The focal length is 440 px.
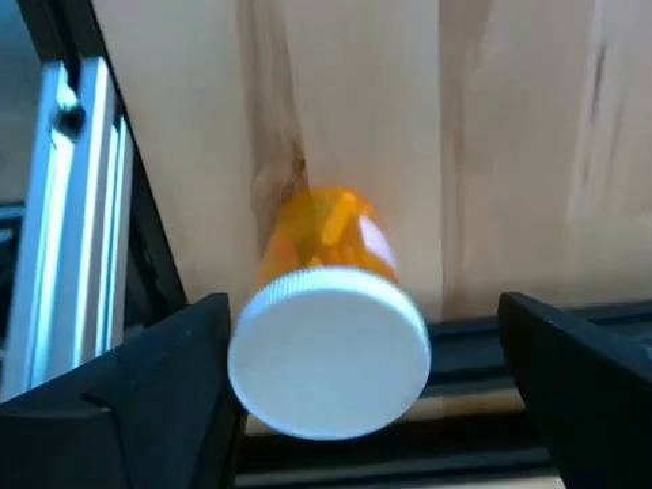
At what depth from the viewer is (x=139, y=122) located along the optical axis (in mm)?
141

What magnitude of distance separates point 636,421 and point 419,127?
9.9 cm

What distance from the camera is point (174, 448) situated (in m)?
0.077

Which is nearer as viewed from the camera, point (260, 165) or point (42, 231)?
point (42, 231)

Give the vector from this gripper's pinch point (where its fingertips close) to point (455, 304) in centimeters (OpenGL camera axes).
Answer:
(3.6, -0.4, -5.9)

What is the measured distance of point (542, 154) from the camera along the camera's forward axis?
14.1 centimetres

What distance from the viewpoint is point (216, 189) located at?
15.0cm

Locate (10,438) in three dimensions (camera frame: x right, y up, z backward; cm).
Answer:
(-3.0, -1.8, -4.2)

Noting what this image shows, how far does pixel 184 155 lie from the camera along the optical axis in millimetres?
145

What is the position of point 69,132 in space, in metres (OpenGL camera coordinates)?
(-0.075, 0.033, -0.130)

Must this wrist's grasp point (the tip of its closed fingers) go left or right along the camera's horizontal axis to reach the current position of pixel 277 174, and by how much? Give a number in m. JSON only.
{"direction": "left", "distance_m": 0.029}

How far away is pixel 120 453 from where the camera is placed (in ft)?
0.196

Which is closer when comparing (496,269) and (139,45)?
(139,45)

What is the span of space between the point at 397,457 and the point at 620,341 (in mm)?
129

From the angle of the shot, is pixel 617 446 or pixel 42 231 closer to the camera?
pixel 617 446

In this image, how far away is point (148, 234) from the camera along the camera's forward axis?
0.158 metres

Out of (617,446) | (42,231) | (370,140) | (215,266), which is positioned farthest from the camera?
(215,266)

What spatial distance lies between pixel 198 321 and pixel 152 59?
0.287 ft

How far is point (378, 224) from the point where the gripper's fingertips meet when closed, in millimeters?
51

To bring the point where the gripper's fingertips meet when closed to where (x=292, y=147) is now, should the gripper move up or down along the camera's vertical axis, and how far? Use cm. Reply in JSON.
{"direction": "up", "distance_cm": 5.0}

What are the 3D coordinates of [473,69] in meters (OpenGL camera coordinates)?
(0.044, 0.052, -0.130)

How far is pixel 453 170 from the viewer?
0.144m

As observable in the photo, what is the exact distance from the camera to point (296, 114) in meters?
0.138

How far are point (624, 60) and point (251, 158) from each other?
4.57 inches

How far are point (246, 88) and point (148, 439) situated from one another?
10.3cm

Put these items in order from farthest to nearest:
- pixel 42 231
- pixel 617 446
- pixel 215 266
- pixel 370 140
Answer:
pixel 215 266 > pixel 370 140 > pixel 42 231 > pixel 617 446
